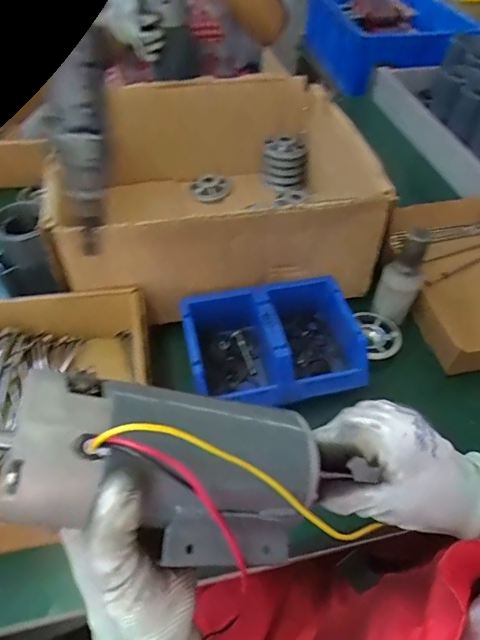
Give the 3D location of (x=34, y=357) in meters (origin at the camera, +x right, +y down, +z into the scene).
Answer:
(-0.254, 0.047, 0.566)

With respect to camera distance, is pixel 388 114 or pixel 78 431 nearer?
pixel 78 431

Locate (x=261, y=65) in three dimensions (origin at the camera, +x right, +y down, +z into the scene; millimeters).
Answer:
(108, -1262, 2264)

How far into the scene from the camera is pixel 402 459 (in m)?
0.30

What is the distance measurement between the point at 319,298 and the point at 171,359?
22.3cm

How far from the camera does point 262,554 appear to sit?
0.28 metres

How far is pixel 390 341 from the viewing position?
627 millimetres

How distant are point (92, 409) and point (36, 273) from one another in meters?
0.45

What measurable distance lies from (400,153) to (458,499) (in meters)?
0.94

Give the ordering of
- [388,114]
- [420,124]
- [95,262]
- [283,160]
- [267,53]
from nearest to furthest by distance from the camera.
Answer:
[95,262]
[283,160]
[420,124]
[388,114]
[267,53]

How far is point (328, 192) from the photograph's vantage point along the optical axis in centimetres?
75.6

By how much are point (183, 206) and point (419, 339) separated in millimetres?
454

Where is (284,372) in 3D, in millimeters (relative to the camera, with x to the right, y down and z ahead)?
(53, 62, 545)

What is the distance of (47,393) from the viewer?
0.24 metres

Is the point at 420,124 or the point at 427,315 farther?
the point at 420,124

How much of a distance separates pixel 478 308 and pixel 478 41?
75.7cm

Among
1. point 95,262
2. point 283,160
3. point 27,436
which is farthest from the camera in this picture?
point 283,160

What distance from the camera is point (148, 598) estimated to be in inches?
9.48

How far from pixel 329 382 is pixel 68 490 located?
388mm

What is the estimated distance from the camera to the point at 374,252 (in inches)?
24.70

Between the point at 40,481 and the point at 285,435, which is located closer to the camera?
the point at 40,481

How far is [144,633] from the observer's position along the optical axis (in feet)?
0.79

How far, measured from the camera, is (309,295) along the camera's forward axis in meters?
0.62
